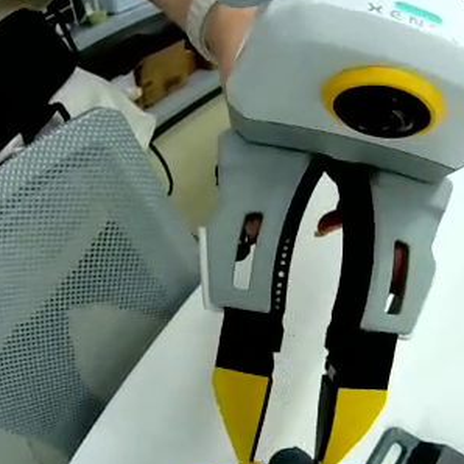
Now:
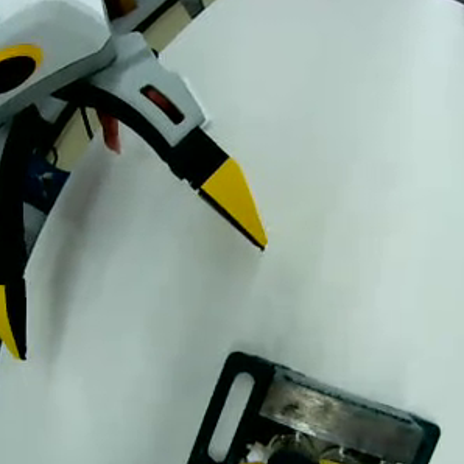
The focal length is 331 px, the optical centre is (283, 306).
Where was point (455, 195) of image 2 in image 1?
out of view
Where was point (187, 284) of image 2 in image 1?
hidden
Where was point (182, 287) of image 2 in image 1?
hidden
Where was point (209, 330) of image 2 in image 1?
hidden
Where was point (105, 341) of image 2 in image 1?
[276, 400]
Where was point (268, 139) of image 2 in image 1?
hidden
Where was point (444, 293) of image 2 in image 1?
out of view
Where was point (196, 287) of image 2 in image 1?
hidden
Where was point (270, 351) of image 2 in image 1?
[414, 428]
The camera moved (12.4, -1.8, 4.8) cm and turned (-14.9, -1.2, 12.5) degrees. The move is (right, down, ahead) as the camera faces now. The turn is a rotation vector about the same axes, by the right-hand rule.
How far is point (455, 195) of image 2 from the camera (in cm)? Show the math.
Same point in image 1: out of view, so can't triangulate
Depth by eye ≈ 20.5 cm
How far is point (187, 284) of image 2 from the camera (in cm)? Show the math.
Same point in image 1: hidden, so can't triangulate
Depth by eye ≈ 19.7 cm
